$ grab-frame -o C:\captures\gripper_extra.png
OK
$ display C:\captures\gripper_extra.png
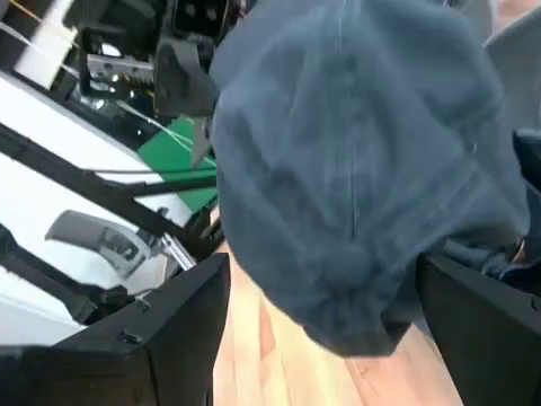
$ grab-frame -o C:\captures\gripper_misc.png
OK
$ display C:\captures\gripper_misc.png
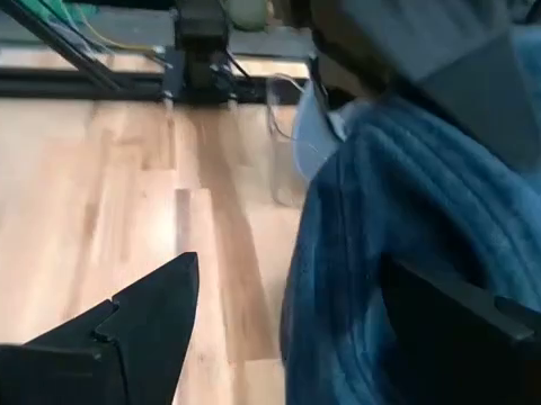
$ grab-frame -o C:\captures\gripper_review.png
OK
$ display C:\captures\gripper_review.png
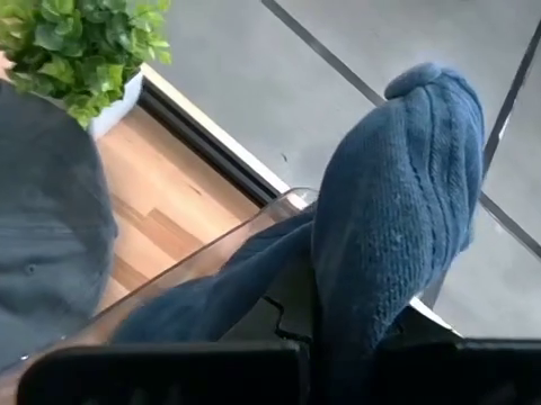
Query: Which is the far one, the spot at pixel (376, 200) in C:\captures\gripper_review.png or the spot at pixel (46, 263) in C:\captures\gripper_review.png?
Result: The spot at pixel (46, 263) in C:\captures\gripper_review.png.
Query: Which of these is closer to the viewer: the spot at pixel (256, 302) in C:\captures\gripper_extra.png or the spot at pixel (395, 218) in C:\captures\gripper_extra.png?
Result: The spot at pixel (395, 218) in C:\captures\gripper_extra.png.
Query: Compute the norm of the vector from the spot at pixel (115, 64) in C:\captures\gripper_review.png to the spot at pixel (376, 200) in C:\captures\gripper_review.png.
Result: Around 0.23 metres.
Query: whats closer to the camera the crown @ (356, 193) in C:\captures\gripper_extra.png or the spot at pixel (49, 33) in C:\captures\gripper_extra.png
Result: The crown @ (356, 193) in C:\captures\gripper_extra.png.
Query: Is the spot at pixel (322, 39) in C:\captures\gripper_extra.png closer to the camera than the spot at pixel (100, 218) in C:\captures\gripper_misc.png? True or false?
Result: True.
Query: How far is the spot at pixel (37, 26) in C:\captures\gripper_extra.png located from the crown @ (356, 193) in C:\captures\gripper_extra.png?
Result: Around 3.88 metres.
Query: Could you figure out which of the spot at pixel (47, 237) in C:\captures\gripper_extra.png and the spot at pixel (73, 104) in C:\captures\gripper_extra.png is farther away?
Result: The spot at pixel (73, 104) in C:\captures\gripper_extra.png.
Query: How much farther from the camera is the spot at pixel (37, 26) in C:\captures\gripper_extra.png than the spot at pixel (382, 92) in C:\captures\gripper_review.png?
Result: 1.29 metres.
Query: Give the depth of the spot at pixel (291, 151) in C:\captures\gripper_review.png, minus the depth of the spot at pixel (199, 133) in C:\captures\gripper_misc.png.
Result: 0.92 metres.
